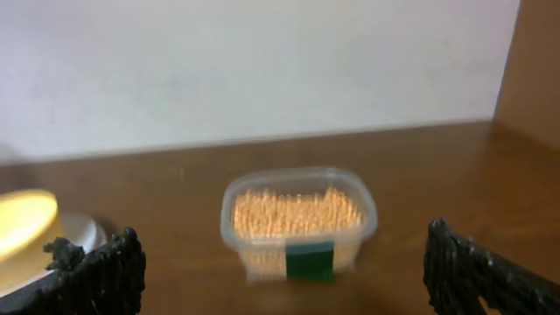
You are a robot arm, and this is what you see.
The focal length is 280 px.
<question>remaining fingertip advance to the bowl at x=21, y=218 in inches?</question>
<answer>7.2</answer>
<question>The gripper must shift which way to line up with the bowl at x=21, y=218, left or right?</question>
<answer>left</answer>
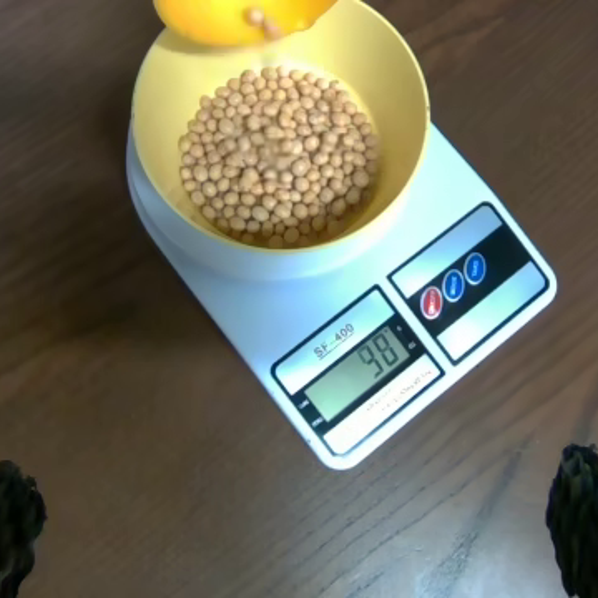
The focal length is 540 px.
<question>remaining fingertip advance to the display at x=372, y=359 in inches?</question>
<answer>6.0</answer>
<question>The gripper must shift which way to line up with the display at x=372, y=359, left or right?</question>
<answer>right</answer>
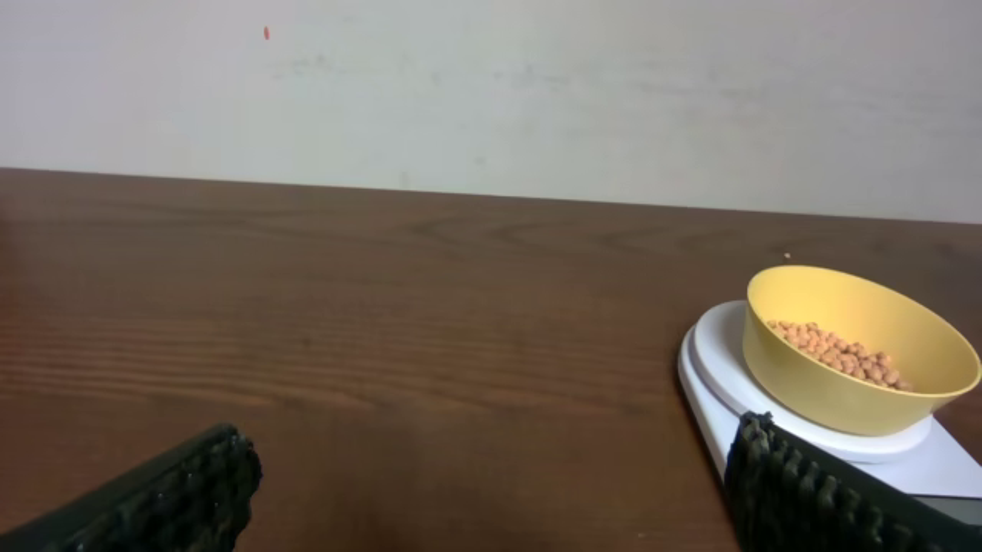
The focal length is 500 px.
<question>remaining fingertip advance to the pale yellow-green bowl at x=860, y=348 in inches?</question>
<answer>8.0</answer>
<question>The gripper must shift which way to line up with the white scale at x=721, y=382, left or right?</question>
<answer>right</answer>
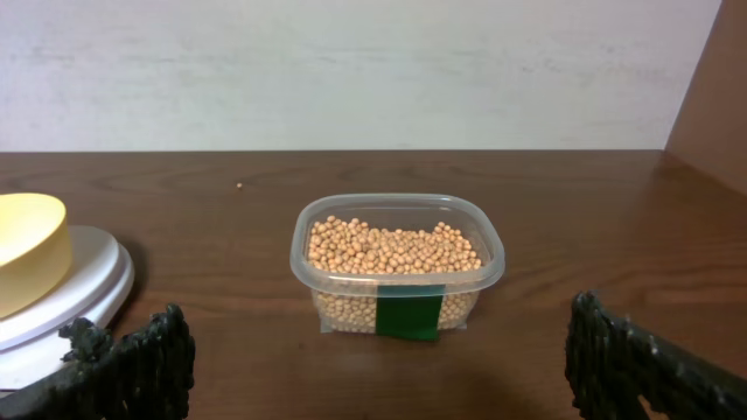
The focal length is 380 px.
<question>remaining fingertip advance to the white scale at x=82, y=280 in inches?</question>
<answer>6.7</answer>
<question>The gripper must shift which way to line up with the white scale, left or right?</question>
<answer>left</answer>
